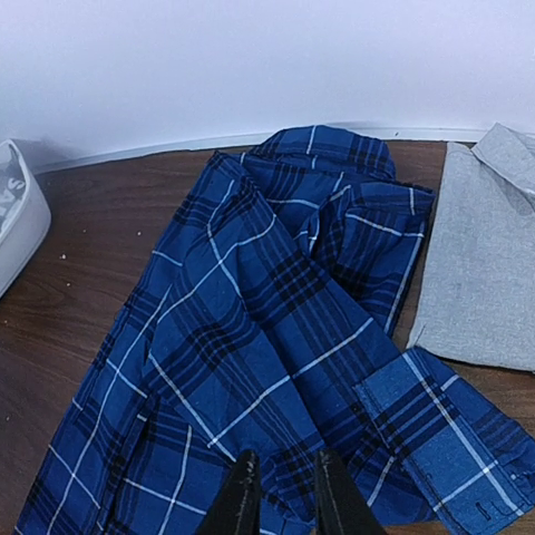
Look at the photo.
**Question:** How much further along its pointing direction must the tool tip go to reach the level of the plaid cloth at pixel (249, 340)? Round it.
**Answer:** 7 in forward.

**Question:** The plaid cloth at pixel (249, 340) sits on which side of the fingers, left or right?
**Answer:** The answer is left.

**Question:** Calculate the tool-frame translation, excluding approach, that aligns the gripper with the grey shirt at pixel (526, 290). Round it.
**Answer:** The sideways and vertical offset from the gripper's axis to the grey shirt at pixel (526, 290) is 7 in right and 1 in down.

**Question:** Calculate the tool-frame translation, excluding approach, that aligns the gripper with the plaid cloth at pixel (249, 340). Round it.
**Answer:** It's 1 in left and 3 in down in the gripper's frame.

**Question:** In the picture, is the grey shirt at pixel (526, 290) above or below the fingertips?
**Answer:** In the picture, the grey shirt at pixel (526, 290) is above the fingertips.

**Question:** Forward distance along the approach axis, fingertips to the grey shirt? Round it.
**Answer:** 6 in forward.

